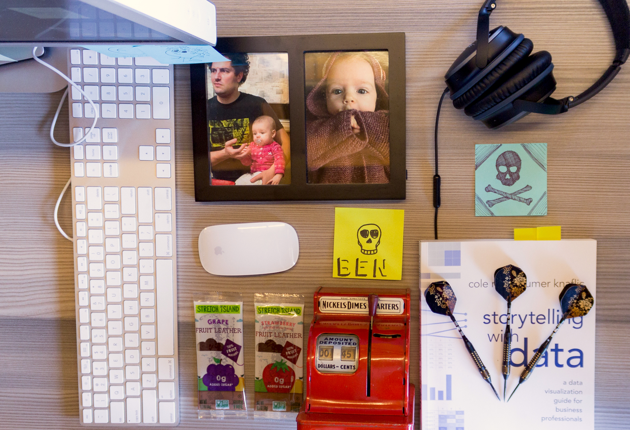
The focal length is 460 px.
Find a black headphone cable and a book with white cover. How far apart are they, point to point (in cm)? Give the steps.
Black headphone cable: pixel (437, 176), depth: about 49.6 cm
Book with white cover: pixel (529, 330), depth: about 49.1 cm
Offset in the image plane: about 19.2 cm
Depth offset = 49.6 - 49.1 = 0.5 cm
Distance = sqrt(offset in the image plane^2 + depth offset^2) = sqrt(19.2^2 + 0.5^2) = 19.2 cm
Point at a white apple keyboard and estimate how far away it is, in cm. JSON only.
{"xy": [123, 241], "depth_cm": 50.8}
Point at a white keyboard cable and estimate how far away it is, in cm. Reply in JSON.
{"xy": [53, 130], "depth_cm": 51.8}
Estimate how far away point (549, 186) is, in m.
0.49
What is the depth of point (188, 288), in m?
0.52
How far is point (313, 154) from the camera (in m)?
0.49
